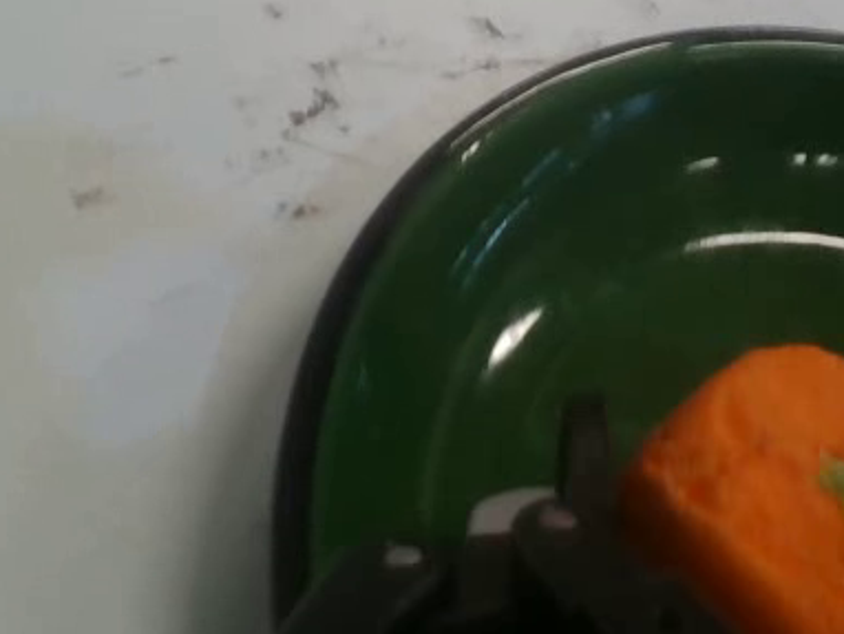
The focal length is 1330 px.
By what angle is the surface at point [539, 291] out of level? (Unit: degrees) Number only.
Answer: 33
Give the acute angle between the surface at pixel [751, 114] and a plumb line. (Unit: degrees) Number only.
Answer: 37
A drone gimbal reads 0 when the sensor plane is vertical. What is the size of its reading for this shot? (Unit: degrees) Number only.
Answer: 55
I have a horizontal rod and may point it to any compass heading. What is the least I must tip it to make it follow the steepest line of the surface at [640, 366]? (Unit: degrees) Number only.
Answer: 5
